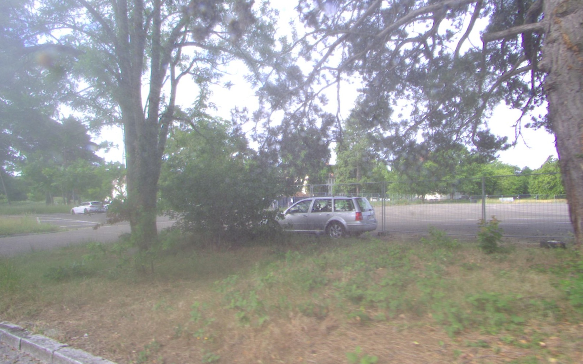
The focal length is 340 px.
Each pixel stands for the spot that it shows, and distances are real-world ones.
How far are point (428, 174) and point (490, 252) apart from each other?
480 centimetres

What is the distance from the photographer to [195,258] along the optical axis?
25.6ft

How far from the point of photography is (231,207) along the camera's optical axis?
8249mm

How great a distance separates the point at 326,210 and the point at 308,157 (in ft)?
9.31

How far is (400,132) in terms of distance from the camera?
12653mm

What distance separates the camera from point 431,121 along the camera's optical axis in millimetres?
11791

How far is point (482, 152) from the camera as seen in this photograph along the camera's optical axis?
35.2ft

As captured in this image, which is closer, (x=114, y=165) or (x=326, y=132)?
(x=114, y=165)

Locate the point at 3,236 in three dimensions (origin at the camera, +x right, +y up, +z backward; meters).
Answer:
(-12.93, -2.36, -15.99)

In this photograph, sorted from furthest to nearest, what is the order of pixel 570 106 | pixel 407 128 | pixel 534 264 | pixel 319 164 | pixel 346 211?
pixel 407 128, pixel 346 211, pixel 319 164, pixel 534 264, pixel 570 106

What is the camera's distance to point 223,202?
8.65m

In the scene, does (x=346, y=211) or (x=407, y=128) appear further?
(x=407, y=128)

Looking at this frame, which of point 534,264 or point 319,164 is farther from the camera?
point 319,164

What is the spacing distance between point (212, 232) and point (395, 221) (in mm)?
14048

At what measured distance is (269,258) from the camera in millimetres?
7685

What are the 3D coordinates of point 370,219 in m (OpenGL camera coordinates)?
(2.64, -1.21, -11.33)

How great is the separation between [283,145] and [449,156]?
22.4 ft

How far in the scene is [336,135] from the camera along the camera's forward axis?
32.1ft

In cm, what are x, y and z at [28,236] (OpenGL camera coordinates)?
(-1145, -227, -1545)

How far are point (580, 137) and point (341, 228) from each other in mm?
7231

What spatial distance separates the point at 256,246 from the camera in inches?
355

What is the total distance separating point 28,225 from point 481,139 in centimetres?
2059

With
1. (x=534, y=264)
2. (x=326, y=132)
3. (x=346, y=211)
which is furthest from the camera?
(x=346, y=211)
